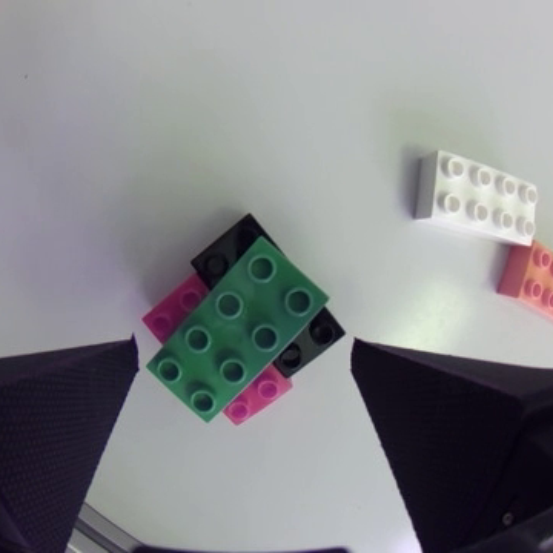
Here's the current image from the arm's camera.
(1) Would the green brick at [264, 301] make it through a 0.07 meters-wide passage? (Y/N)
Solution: Y
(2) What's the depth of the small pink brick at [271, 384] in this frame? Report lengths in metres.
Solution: I'd say 0.137 meters.
